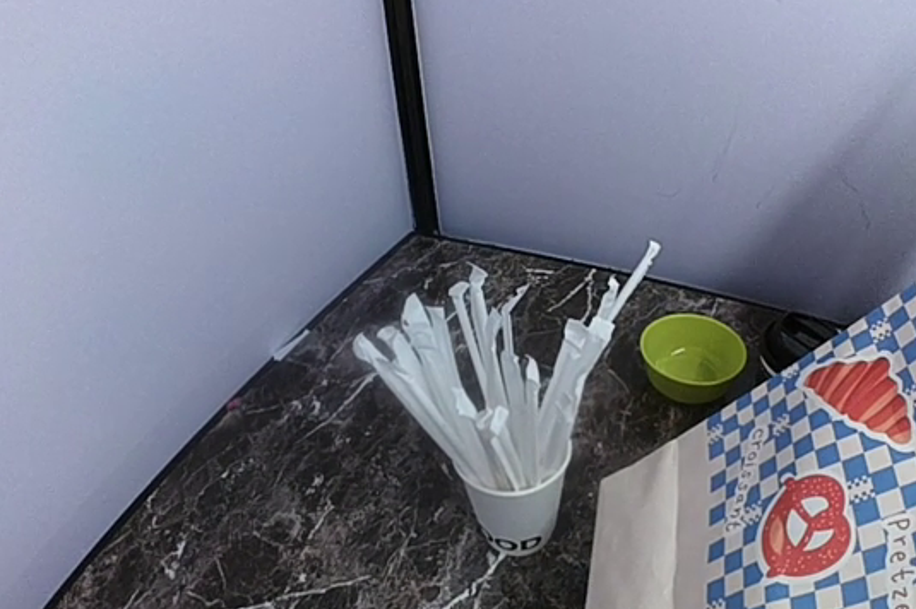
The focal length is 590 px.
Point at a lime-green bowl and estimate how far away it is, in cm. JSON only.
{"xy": [695, 356], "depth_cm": 63.2}
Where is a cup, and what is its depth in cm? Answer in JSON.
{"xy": [517, 520], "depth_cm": 43.2}
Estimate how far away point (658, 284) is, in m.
0.767
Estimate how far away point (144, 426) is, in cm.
54.9
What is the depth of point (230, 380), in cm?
65.6
